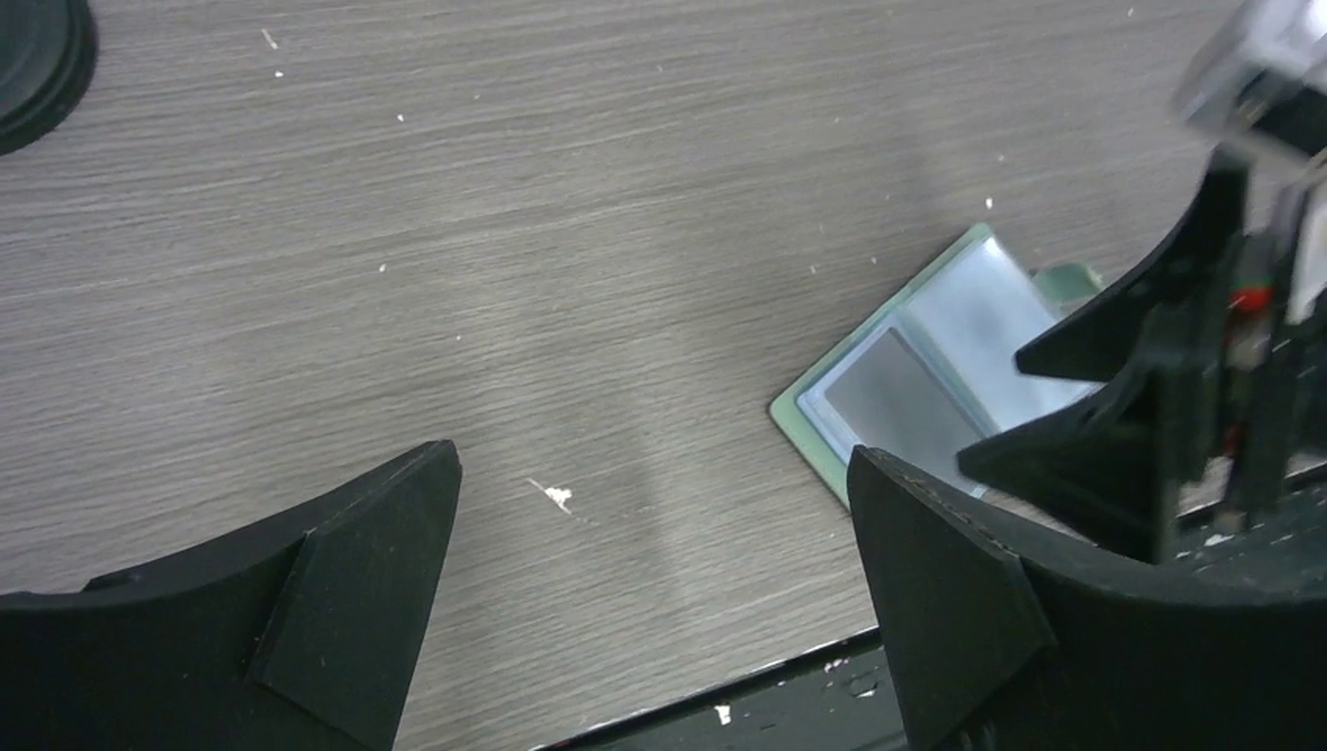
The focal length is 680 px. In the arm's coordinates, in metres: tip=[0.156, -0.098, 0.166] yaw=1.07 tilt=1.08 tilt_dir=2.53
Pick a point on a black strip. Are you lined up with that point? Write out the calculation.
Black strip: at (753, 712)
Going straight down, the gripper lands at: (582, 485)
Error right in the image ≈ 0.078 m
Error up in the image ≈ -0.099 m
Image right, in the arm's axes = (cos(yaw), sin(yaw)) = (cos(1.07), sin(1.07)) = (0.480, 0.877)
Image up, in the arm's axes = (-sin(yaw), cos(yaw)) = (-0.877, 0.480)
Move = error right × image right + error up × image up = 0.078 × (0.480, 0.877) + (-0.099) × (-0.877, 0.480) = (0.124, 0.021) m
New position = tip + move = (0.156, -0.098) + (0.124, 0.021) = (0.280, -0.077) m
Distance to move = √(0.124² + 0.021²) = 0.126 m
Lined up (within 0.02 m)? 0.126 ≥ 0.02, so no
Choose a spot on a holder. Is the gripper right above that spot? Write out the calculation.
Holder: at (908, 384)
Going straight down, the gripper lands at: (582, 485)
Error right in the image ≈ 0.153 m
Error up in the image ≈ 0.048 m
Image right, in the arm's axes = (cos(yaw), sin(yaw)) = (cos(1.07), sin(1.07)) = (0.480, 0.877)
Image up, in the arm's axes = (-sin(yaw), cos(yaw)) = (-0.877, 0.480)
Move = error right × image right + error up × image up = 0.153 × (0.480, 0.877) + 0.048 × (-0.877, 0.480) = (0.031, 0.157) m
New position = tip + move = (0.156, -0.098) + (0.031, 0.157) = (0.187, 0.059) m
Distance to move = √(0.031² + 0.157²) = 0.160 m
Lined up (within 0.02 m)? 0.160 ≥ 0.02, so no
